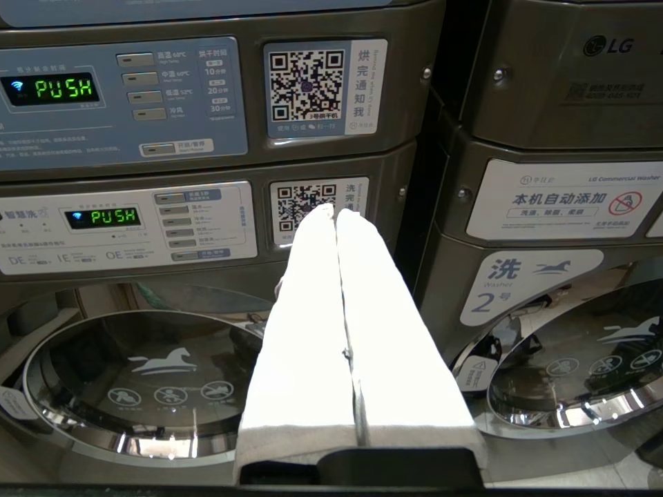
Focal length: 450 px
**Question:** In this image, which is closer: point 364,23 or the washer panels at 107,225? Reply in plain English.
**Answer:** Of point 364,23 and the washer panels at 107,225, the shallower in depth is point 364,23.

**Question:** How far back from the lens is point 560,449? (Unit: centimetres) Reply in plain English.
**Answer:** The distance from the camera to point 560,449 is 109.4 cm.

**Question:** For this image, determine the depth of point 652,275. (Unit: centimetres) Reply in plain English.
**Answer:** From where the picture was taken, point 652,275 is about 65.8 cm away.

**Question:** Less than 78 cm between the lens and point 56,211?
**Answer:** Yes

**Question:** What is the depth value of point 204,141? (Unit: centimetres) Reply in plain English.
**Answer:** Seen from the camera, point 204,141 lies at a depth of 40.1 cm.

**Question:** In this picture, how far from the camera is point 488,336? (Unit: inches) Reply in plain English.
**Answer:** The distance between the lens and point 488,336 is 28.1 in.

